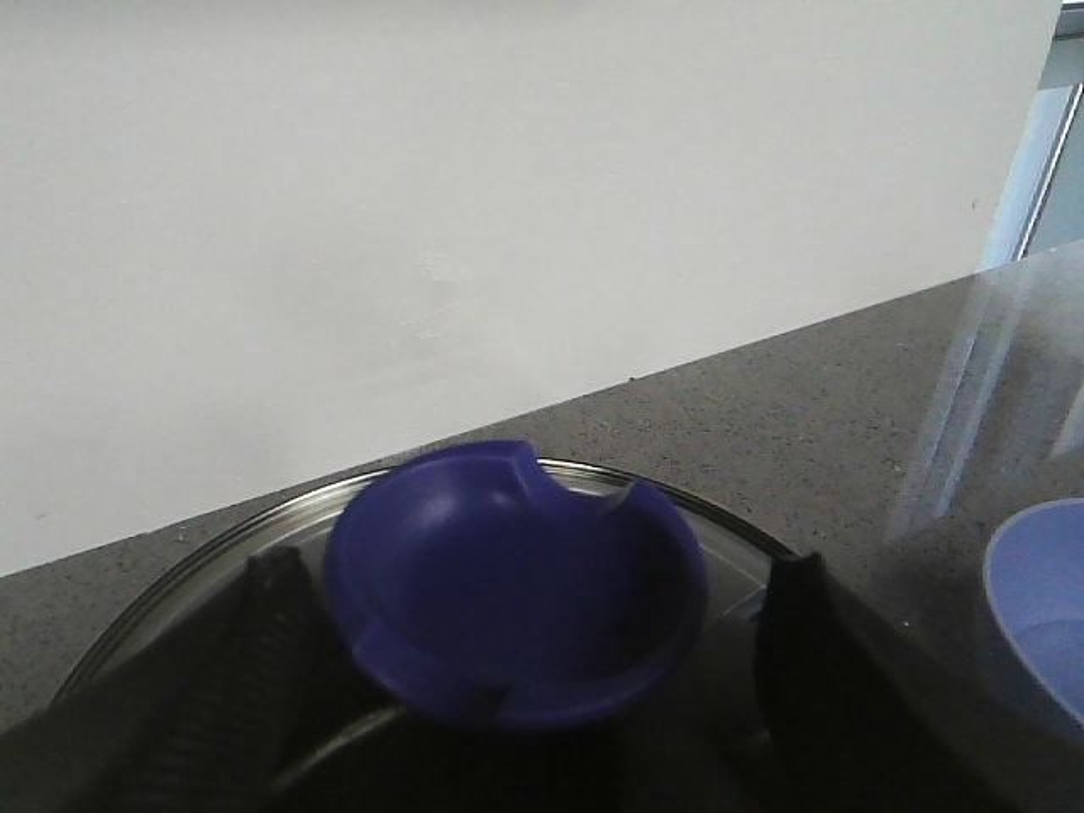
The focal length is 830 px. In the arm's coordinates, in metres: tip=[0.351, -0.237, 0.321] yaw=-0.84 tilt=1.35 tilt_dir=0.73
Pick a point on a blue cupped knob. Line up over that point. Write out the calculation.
Blue cupped knob: at (517, 583)
Spot straight below the gripper: (535, 673)
Gap right in the image ≈ -0.002 m
Gap up in the image ≈ 0.018 m
Image right, in the arm's axes = (cos(yaw), sin(yaw)) = (cos(-0.84), sin(-0.84)) = (0.667, -0.745)
Image up, in the arm's axes = (-sin(yaw), cos(yaw)) = (0.745, 0.667)
Move = gap right × image right + gap up × image up = -0.002 × (0.667, -0.745) + 0.018 × (0.745, 0.667) = (0.012, 0.013) m
Target = tip + move = (0.351, -0.237) + (0.012, 0.013) = (0.363, -0.224) m
Length of the move = √(0.012² + 0.013²) = 0.018 m
Lined up before the move (within 0.02 m)? 0.018 < 0.02, so yes
